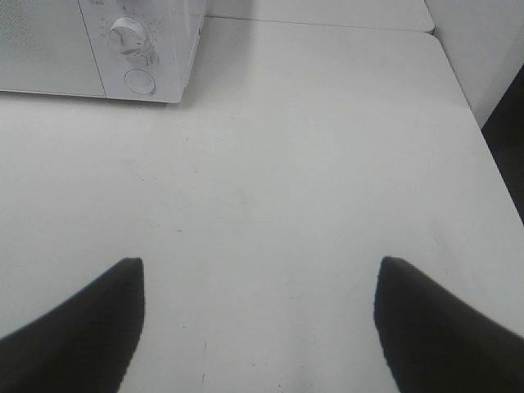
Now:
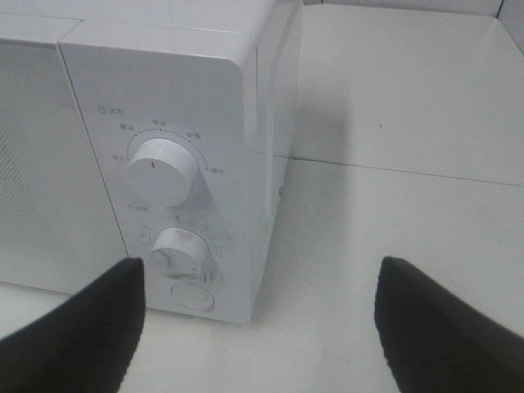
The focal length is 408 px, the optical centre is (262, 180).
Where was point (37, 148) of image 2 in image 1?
out of view
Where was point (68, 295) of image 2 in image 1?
[47, 99]
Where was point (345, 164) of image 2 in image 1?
[250, 19]
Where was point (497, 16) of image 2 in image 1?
out of view
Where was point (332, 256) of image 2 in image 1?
[238, 73]
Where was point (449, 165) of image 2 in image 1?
[327, 17]
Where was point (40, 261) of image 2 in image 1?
[27, 63]
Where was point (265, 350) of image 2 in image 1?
[193, 121]
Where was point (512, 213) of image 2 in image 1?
[365, 44]
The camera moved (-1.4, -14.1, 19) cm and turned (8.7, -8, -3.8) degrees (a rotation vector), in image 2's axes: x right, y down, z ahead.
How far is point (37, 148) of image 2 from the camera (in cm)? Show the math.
In image 1: out of view, so can't triangulate
Estimated depth ~ 25.3 cm
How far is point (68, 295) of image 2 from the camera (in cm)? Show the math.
In image 1: (47, 99)
Lens distortion: small
With the camera's turn undone = (47, 99) rotated by (-8.7, 8, 3.8) degrees = (122, 154)
Shift in y = 154 - 295 = -141 px
Pixels from centre = 154 - 180 = -26 px
Depth = (focal length * move down - pixels from centre * move ahead) / shift = (408 * (-14.1) - (-26) * 19) / (-141) = (-5752.8 - (-494)) / (-141) = -5258.8 / (-141) = 37.3 cm
